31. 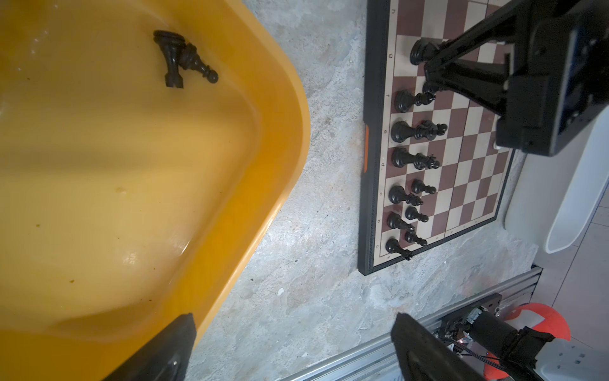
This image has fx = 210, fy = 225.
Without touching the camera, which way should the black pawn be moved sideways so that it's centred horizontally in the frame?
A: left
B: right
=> A
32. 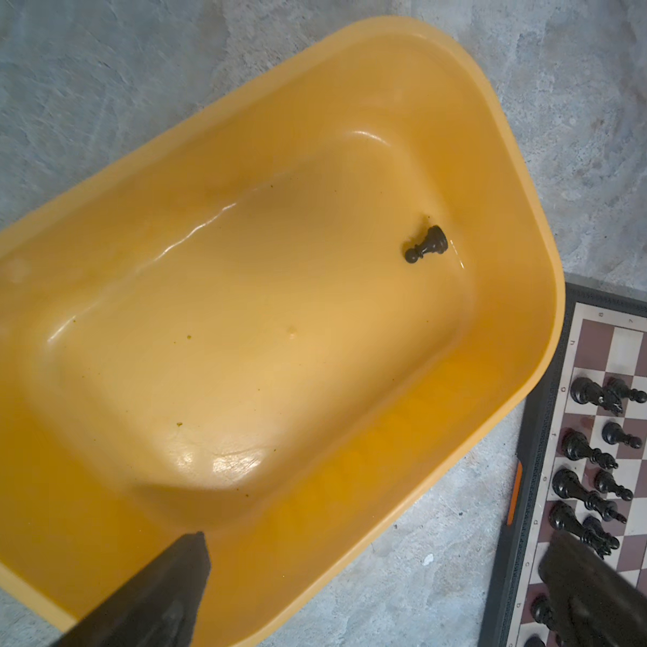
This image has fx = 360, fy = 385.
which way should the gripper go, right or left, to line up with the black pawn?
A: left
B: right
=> B
